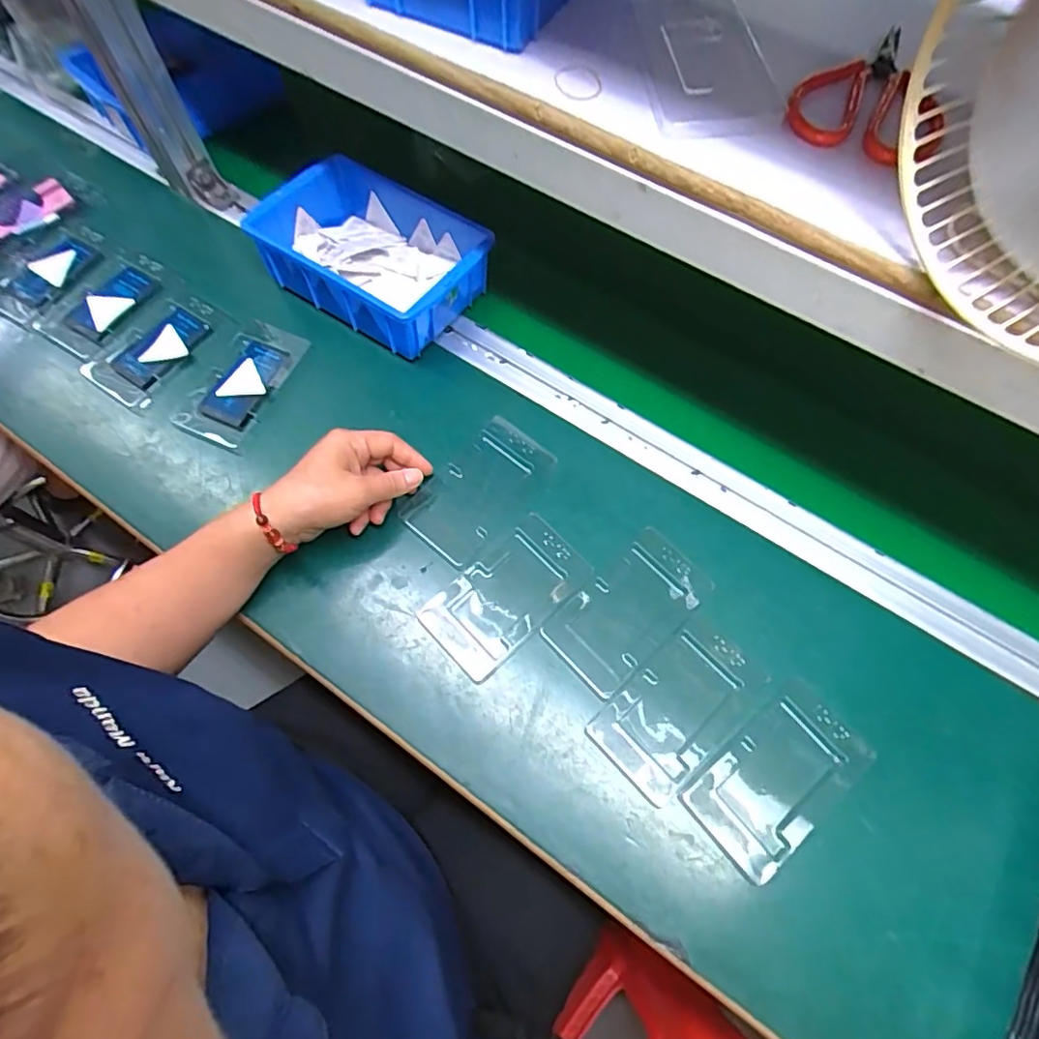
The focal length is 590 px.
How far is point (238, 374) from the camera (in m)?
0.538
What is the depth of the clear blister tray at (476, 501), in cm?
50.1
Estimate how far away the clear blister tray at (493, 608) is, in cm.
46.7
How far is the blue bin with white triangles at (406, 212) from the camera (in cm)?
56.8
